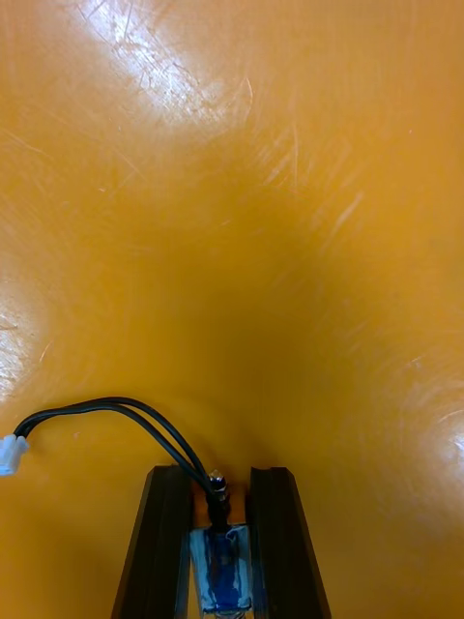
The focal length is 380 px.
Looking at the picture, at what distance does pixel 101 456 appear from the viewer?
102mm

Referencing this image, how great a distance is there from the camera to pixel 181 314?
0.092m

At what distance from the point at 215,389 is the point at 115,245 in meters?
0.043

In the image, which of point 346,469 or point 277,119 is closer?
point 277,119

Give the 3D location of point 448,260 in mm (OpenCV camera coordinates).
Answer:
(52, -9, 88)

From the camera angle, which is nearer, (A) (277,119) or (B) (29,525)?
(A) (277,119)

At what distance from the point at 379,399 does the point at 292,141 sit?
6.6 cm

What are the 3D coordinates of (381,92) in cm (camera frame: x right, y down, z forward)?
(3.3, -4.4, 7.9)

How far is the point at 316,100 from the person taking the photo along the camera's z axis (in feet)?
0.262

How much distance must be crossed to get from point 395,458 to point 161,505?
6.2 centimetres

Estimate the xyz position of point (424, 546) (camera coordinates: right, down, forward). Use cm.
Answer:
(5.8, 7.1, 10.8)

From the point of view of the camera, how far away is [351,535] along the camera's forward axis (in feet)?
0.351

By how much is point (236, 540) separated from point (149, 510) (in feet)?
0.082

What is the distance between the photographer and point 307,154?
0.083 metres

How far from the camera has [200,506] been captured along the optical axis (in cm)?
9.6

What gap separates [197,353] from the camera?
9.4cm

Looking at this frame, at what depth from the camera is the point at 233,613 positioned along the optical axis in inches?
3.70

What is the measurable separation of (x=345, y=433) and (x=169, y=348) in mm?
51

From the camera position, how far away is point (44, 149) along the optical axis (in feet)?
0.271

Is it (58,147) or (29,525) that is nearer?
(58,147)

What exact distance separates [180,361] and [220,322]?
14 mm
